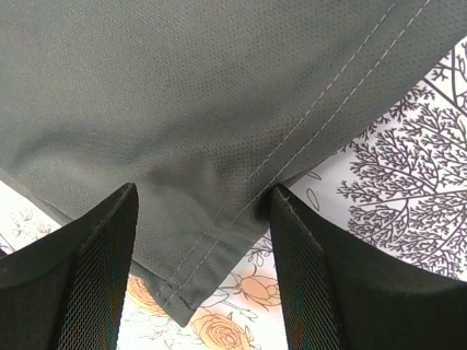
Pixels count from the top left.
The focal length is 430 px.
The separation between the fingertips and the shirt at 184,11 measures 2.4 in.
